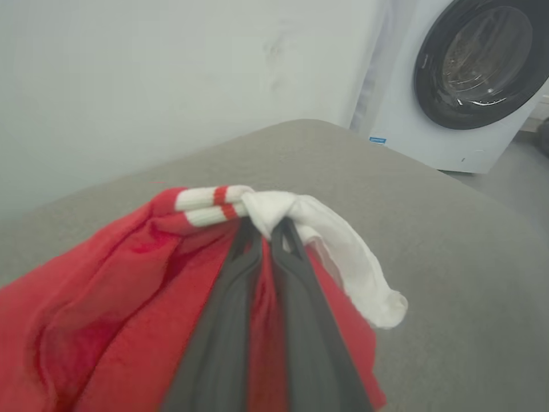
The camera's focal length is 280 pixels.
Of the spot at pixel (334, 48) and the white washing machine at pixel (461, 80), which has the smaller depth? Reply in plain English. The spot at pixel (334, 48), it seems.
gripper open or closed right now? It's closed, or nearly so, with the fingertips together at the white part of the fabric.
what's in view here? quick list A red and white piece of fabric, dark gripper fingers, a grey surface, a pale wall and a white front-loading washing machine.
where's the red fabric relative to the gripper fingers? The red fabric is under and around the gripper fingers, with its white edge at their tips.
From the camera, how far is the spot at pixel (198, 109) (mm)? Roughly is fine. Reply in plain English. 569 millimetres, roughly.
